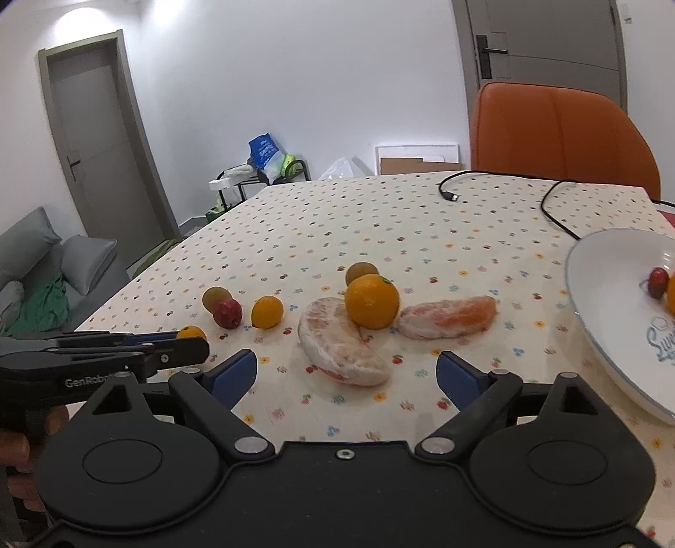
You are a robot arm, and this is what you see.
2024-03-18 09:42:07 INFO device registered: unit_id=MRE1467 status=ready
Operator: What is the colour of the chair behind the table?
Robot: The chair is orange-brown.
Operator: Tell me the distance from the viewpoint to the table seen at (x=379, y=218). Report lengths in centimetres.
Robot: 37.8 centimeters
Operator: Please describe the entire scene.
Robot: A table with a patterned cover holds several small round fruits, two pale peeled citrus pieces and part of a white dish, with a black gripper in the foreground. Another black device, held by a hand, is visible at the left. Behind the table are a chair, a sofa, two grey doors and white walls.
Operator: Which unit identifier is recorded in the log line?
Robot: The recorded unit identifier is MRE1467.
Operator: Pixel (x=380, y=85) or the chair seen at (x=557, y=137): which one is nearer the camera?
Robot: the chair seen at (x=557, y=137)
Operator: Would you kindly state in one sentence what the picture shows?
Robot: The picture shows a black gripper facing an assortment of fruit on a patterned table in a room with white walls.
